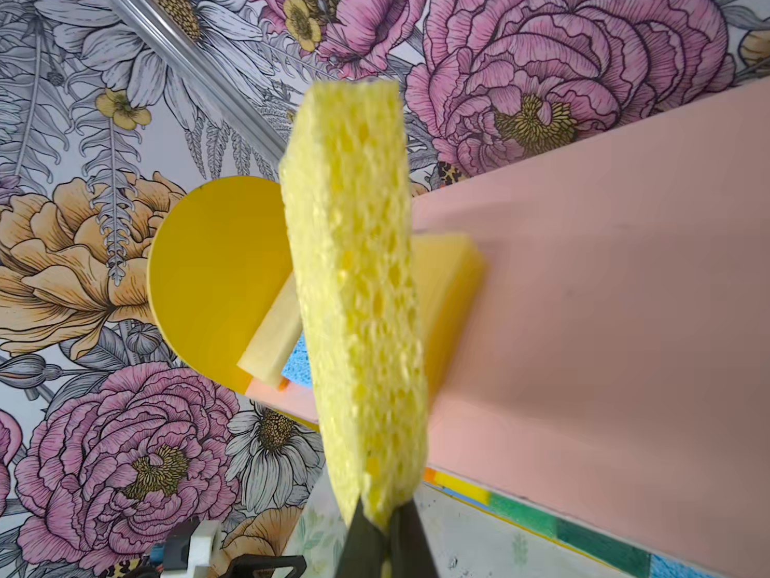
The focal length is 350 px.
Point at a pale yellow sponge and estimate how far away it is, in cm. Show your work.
Location: (345, 164)
Endpoints: (336, 82), (375, 524)
Size in the image = sqrt((375 - 336)^2 + (524 - 82)^2) = 444 px
Real size ≈ 8.5 cm
Depth = focal length * real size / size in the image = 350 * 8.5 / 444 = 6.7 cm
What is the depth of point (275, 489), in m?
0.78
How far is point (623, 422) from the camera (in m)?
0.13
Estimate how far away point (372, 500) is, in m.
0.08
